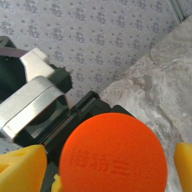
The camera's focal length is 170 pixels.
<question>How far off is the orange cap @ x=112, y=153 from the hand's fingertips in centimetres?</question>
<answer>2.3 centimeters</answer>
